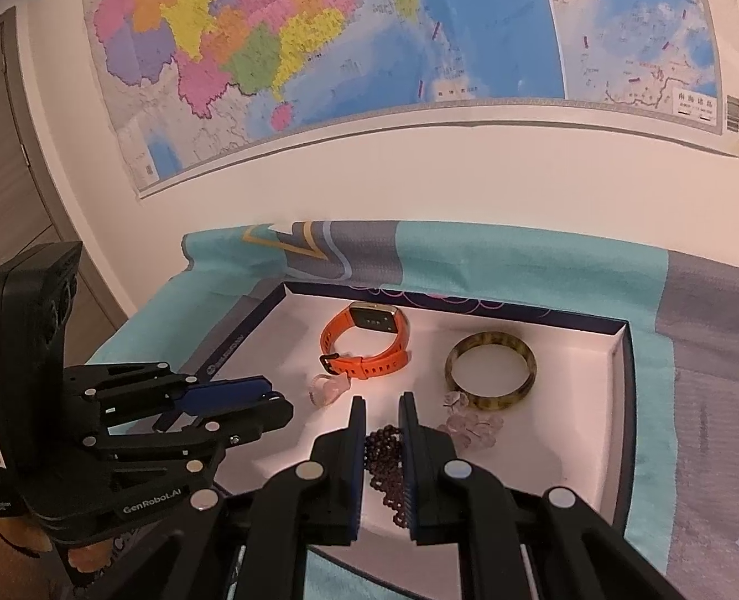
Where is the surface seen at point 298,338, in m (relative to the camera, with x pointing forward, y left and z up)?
(0.292, 0.063, -0.033)

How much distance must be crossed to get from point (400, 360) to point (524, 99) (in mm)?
221

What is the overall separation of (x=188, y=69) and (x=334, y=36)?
0.24 metres

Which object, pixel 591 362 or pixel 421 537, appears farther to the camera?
pixel 591 362

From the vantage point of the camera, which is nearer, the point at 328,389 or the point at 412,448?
the point at 412,448

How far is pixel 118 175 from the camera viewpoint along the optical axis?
0.61m

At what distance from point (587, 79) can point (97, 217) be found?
1.32m

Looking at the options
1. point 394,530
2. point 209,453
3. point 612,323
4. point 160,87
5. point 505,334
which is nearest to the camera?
point 209,453

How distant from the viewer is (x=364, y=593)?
0.12m

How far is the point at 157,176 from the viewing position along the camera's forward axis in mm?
522

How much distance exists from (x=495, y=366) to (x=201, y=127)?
0.47 meters

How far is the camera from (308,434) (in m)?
0.21

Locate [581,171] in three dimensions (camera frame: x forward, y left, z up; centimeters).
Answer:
(21.6, -16.5, 10.5)

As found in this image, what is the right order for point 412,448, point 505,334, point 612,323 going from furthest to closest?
point 505,334
point 612,323
point 412,448

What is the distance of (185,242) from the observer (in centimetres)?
54.8

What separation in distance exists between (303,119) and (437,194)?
0.16 metres

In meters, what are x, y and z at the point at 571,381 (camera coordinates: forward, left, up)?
(0.189, -0.132, -0.052)

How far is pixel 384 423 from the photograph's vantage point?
205 millimetres

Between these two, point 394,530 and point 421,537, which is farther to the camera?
point 394,530

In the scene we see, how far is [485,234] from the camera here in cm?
28.5

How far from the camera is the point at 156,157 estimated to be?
0.49 metres

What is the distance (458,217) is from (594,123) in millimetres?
155

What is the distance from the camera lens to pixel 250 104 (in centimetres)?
33.1
